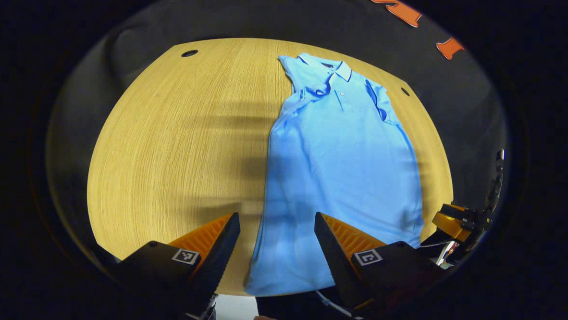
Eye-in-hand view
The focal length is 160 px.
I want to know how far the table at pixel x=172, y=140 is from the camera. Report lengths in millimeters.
I'd say 202 millimeters.

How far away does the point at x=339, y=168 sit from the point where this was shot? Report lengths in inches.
About 9.4 inches from the camera.

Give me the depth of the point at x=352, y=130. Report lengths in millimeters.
Roughly 277 millimeters.

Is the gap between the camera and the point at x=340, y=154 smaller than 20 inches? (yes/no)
Yes.

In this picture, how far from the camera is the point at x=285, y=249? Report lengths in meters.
It's about 0.178 meters away.

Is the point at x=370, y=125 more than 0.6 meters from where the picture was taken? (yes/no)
No.

